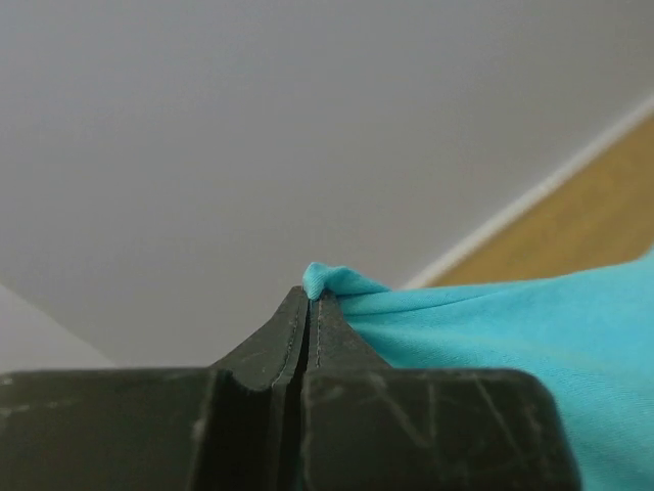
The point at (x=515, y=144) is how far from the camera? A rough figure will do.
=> 57 cm
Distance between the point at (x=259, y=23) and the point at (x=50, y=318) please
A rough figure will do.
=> 46 cm
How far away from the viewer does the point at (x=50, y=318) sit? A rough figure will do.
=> 52 cm
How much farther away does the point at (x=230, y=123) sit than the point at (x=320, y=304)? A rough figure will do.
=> 37 cm
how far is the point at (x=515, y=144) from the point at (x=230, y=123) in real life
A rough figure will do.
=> 40 cm
